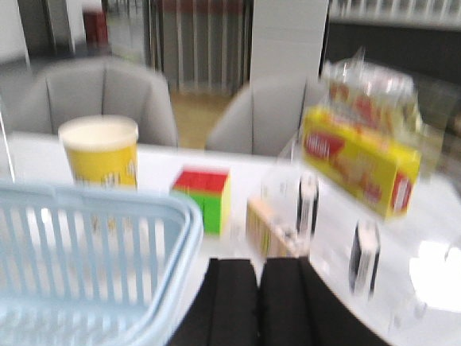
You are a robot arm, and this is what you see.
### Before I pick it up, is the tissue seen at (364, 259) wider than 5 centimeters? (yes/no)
no

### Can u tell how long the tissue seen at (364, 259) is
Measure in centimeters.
8.4 centimeters

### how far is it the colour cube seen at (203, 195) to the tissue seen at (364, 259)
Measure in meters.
0.289 meters

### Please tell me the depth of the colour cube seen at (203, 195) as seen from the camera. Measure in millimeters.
636 millimeters

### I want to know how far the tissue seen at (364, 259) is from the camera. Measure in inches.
17.5 inches

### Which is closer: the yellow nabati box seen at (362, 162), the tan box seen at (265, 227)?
the yellow nabati box

